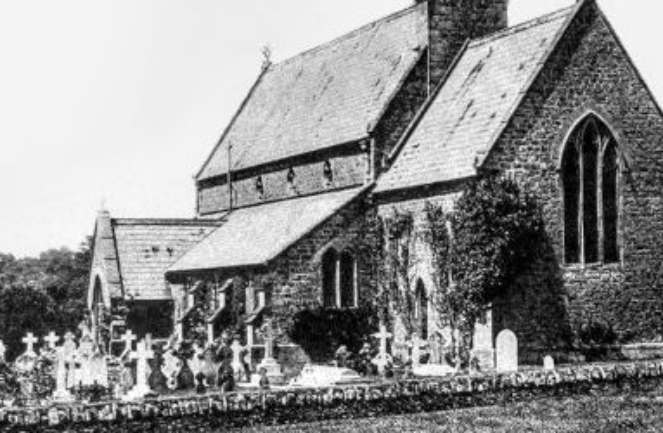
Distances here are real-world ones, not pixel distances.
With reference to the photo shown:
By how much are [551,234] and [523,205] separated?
1.26 meters

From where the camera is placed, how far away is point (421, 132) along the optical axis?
4141cm

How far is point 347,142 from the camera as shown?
43.6m

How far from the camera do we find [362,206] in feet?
136

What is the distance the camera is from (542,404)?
80.9 feet

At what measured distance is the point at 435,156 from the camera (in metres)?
39.0

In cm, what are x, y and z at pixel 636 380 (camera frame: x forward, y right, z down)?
(2686, 620, 333)

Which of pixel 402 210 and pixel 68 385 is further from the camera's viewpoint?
pixel 402 210

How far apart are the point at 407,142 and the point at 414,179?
302 cm

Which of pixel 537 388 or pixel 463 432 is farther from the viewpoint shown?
pixel 537 388

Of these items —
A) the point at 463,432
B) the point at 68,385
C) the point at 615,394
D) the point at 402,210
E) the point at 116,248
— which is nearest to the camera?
the point at 463,432

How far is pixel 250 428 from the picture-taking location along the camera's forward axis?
76.1 feet

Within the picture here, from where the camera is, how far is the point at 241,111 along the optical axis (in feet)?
189

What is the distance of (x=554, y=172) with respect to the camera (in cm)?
3671

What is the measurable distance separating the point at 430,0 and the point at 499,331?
12535 millimetres

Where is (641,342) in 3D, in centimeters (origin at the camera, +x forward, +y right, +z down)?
(3674, 863, 350)

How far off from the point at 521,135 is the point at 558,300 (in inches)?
182

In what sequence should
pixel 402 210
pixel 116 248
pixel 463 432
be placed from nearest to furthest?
1. pixel 463 432
2. pixel 402 210
3. pixel 116 248

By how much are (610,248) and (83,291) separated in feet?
98.4

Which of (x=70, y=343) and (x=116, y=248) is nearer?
(x=70, y=343)

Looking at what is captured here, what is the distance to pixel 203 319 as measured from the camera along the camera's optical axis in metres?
43.8

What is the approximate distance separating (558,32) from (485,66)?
414 cm

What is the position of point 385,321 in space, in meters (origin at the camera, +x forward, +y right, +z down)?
(40.16, 1.62, 3.16)
